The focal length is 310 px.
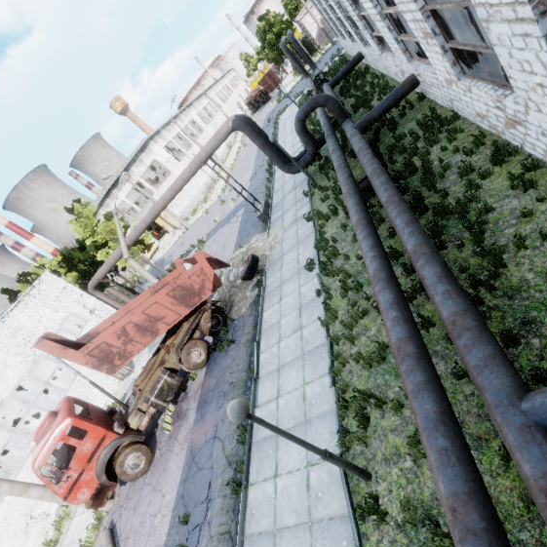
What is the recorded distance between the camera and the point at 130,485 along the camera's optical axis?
41.1ft

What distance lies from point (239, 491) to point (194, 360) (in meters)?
6.23

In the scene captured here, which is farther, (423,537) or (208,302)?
(208,302)

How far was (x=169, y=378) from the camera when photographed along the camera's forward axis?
41.0 ft

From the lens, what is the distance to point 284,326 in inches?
437

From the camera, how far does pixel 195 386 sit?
13.3 m

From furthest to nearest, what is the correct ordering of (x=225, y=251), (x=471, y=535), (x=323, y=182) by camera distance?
(x=225, y=251), (x=323, y=182), (x=471, y=535)

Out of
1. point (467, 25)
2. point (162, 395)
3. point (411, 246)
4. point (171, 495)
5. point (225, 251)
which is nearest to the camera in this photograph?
point (411, 246)

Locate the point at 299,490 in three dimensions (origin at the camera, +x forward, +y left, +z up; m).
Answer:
(7.02, -0.57, -4.76)

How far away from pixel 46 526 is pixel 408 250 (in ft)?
66.3

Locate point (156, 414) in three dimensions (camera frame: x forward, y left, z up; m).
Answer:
(14.47, 5.37, -6.44)

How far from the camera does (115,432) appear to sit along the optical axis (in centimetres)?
1162

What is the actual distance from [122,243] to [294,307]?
14121 mm

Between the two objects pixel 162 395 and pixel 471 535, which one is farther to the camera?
pixel 162 395

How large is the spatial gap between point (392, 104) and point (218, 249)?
1453 cm

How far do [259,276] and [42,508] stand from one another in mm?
15271

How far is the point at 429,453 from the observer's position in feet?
14.6

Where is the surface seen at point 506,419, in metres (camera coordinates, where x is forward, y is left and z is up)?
(4.02, -2.93, -1.84)

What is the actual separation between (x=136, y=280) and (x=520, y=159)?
44.2 m

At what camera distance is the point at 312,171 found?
1819 centimetres

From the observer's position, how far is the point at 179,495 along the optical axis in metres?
9.92

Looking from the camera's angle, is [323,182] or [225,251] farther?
[225,251]

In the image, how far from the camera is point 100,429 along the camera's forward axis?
11240 millimetres
